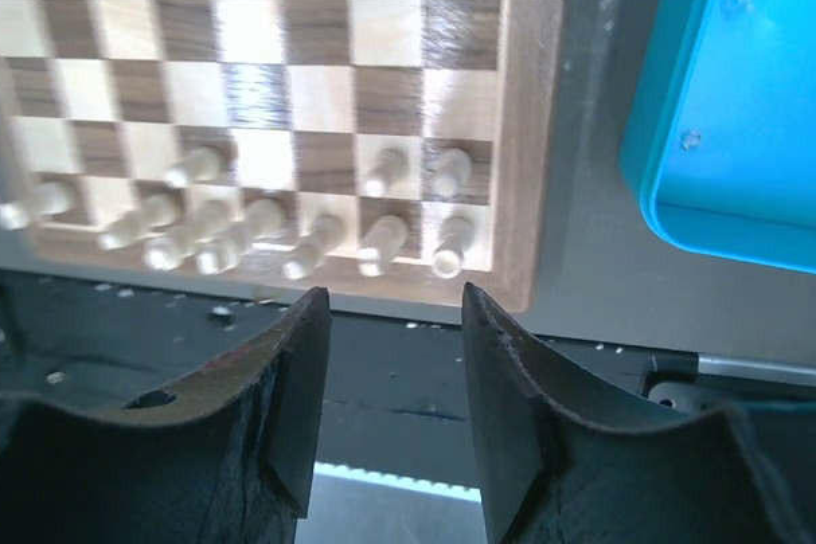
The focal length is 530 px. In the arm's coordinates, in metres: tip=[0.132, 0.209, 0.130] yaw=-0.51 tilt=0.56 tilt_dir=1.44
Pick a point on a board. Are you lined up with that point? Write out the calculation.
Board: at (304, 36)
Spot straight below the gripper: (448, 197)
Error right in the picture ~ -0.064 m
Error up in the picture ~ 0.069 m
Picture right, in the arm's axes = (cos(yaw), sin(yaw)) = (cos(-0.51), sin(-0.51)) = (0.873, -0.488)
Picture up, in the arm's axes = (-sin(yaw), cos(yaw)) = (0.488, 0.873)
Move = error right * picture right + error up * picture up = -0.064 * (0.873, -0.488) + 0.069 * (0.488, 0.873) = (-0.022, 0.091) m
New position = tip + move = (0.132, 0.209) + (-0.022, 0.091) = (0.110, 0.300) m
Length of the move = sqrt((-0.022)**2 + 0.091**2) = 0.094 m
Lined up (within 0.02 m)? 0.094 >= 0.02, so no
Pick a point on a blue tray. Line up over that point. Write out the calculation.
Blue tray: at (730, 153)
Spot straight below the gripper: (448, 197)
Error right in the picture ~ 0.120 m
Error up in the picture ~ 0.023 m
Picture right, in the arm's axes = (cos(yaw), sin(yaw)) = (cos(-0.51), sin(-0.51)) = (0.873, -0.488)
Picture up, in the arm's axes = (-sin(yaw), cos(yaw)) = (0.488, 0.873)
Move = error right * picture right + error up * picture up = 0.120 * (0.873, -0.488) + 0.023 * (0.488, 0.873) = (0.116, -0.038) m
New position = tip + move = (0.132, 0.209) + (0.116, -0.038) = (0.248, 0.171) m
Length of the move = sqrt(0.116**2 + (-0.038)**2) = 0.122 m
Lined up already (within 0.02 m)? 0.122 >= 0.02, so no
